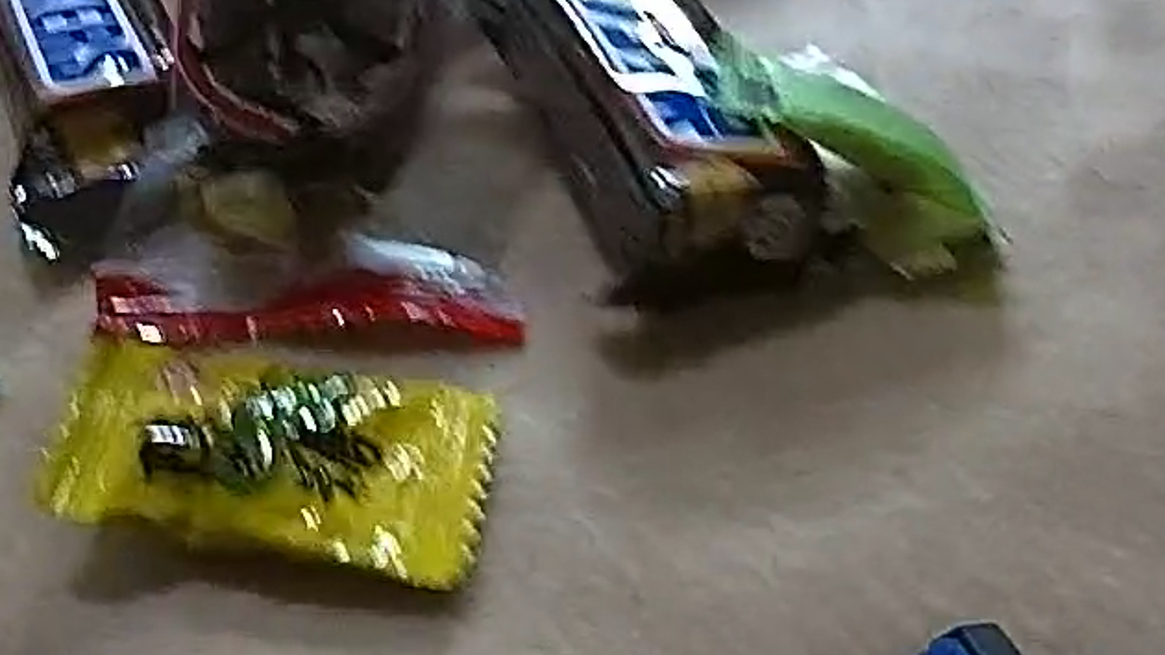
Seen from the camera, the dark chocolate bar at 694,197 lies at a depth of 13.6 cm.
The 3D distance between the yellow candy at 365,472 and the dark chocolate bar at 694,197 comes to 5.2 cm.
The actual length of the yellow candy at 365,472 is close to 4.9 cm.
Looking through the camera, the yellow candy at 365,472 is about 12.6 cm away.
